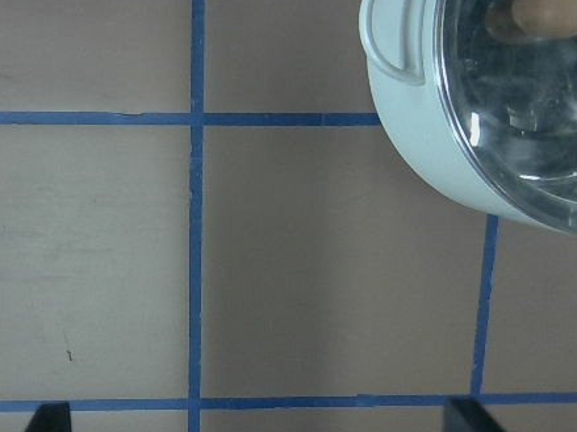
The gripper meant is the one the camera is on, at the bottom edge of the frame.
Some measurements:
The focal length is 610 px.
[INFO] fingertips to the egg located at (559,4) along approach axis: 24 centimeters
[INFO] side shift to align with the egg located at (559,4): right: 21 centimeters
